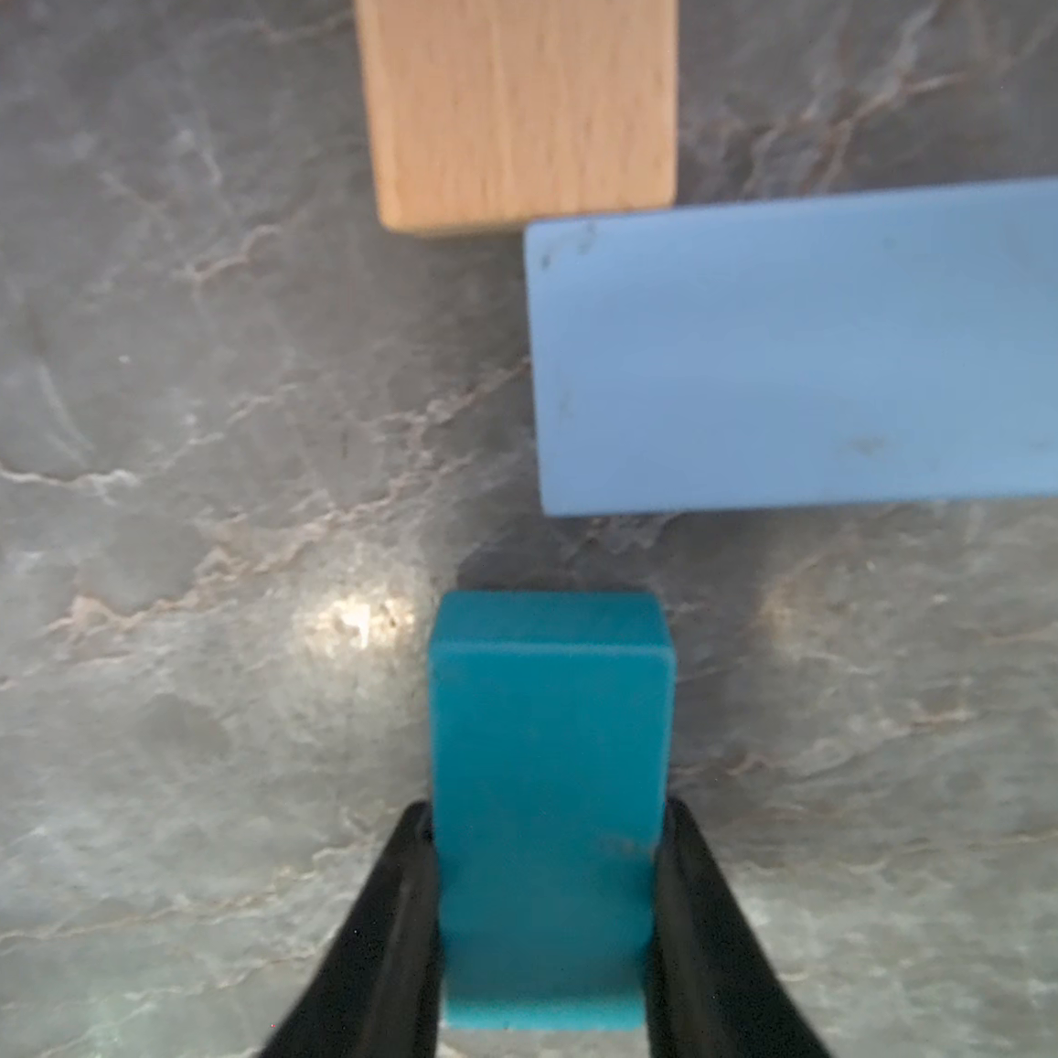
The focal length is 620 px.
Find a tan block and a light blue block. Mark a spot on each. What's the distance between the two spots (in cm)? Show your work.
Tan block: at (518, 92), depth ≈ 5.7 cm
Light blue block: at (839, 342), depth ≈ 6.1 cm
Difference in the image plane ≈ 3.8 cm
Depth difference = 6.1 - 5.7 = 0.4 cm
Total distance = √(difference in the image plane² + depth difference²) = √(3.8² + 0.4²) = 3.8 cm
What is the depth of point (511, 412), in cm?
8.0
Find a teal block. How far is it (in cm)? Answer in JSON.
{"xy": [552, 720], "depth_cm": 7.8}
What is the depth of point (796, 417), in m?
0.06
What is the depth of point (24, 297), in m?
0.08
